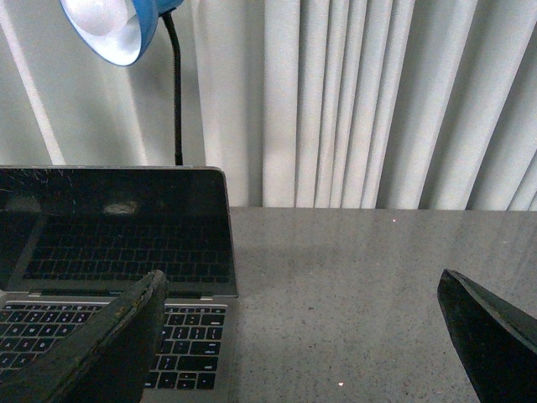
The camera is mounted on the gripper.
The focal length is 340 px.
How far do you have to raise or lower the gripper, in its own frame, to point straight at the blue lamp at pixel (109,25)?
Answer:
2.3in up
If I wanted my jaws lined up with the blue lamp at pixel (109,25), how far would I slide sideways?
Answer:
7.0in to the left
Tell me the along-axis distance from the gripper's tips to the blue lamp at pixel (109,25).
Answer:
roughly 12.6in
